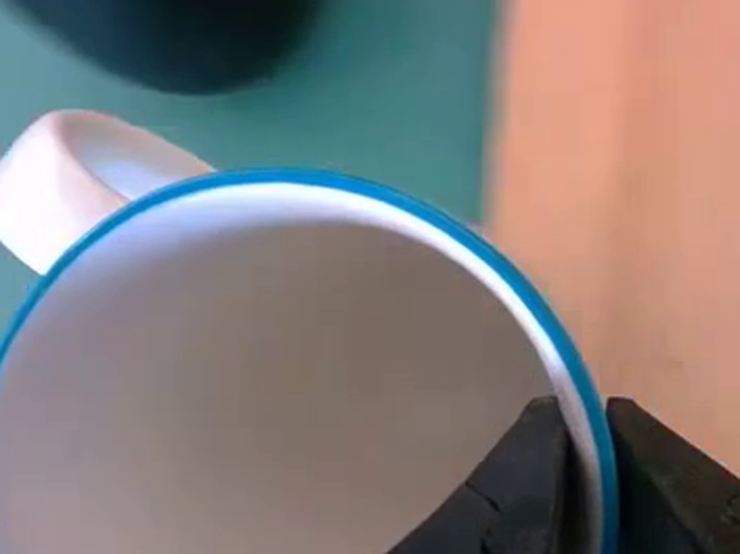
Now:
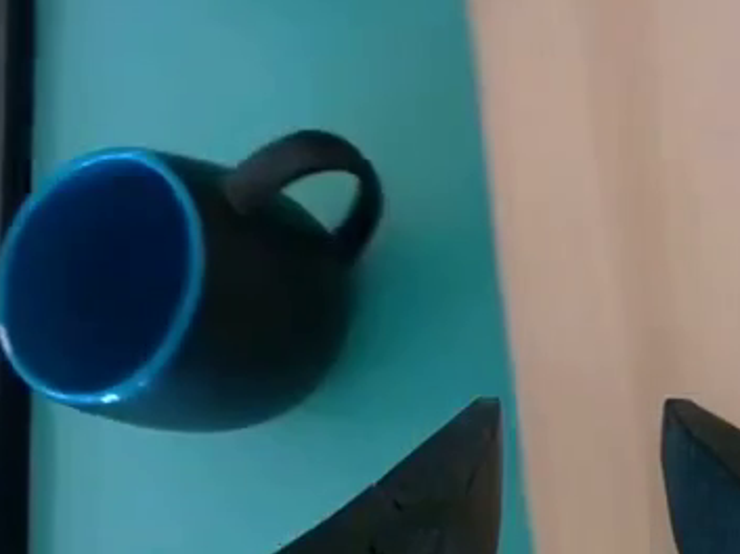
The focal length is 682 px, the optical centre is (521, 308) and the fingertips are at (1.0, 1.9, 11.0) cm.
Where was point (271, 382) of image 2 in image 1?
[225, 45]
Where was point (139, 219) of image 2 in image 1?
out of view
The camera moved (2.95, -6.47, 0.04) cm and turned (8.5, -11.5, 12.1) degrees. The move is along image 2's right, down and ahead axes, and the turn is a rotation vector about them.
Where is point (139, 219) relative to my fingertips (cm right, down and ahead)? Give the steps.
Same point in image 1: out of view, so can't triangulate
Depth ≈ 24.4 cm
Right of the camera = (x - centre x) * depth / focal length = (139 - 521) * 24.4 / 682 = -13.7 cm
Down from the camera = (y - centre y) * depth / focal length = (219 - 308) * 24.4 / 682 = -3.2 cm
Offset = (right, down, depth) - fingertips = (-13.7, -3.2, 24.4) - (1.0, 1.9, 11.0) = (-14.7, -5.1, 13.4) cm
If I closed now, would that point be between the fingertips? no
